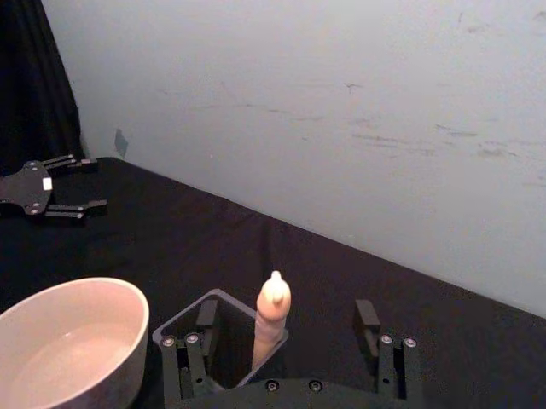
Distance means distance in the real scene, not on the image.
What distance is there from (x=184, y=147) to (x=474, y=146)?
49.9cm

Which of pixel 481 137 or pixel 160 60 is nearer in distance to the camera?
pixel 481 137

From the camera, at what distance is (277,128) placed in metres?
0.496

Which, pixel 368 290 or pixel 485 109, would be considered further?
pixel 368 290

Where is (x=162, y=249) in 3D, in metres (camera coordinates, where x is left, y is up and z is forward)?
(0.157, -0.064, 0.484)

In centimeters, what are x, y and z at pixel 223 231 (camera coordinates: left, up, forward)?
(7.3, -4.1, 52.2)

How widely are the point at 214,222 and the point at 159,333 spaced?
1.175 ft

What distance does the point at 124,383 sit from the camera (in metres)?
0.247

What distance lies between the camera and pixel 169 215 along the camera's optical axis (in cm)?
57.6

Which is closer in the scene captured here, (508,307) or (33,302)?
(33,302)

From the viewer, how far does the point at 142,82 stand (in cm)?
66.9

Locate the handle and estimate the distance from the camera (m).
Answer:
[273,312], 0.164 m

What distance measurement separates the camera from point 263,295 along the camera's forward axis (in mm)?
168

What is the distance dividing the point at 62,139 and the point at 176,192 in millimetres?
485

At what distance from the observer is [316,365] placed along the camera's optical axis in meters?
0.309

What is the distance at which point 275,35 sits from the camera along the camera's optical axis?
0.439 meters

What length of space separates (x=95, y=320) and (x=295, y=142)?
1.086ft

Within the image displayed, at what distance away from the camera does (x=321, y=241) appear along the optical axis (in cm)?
48.9

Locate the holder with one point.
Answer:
(221,317)
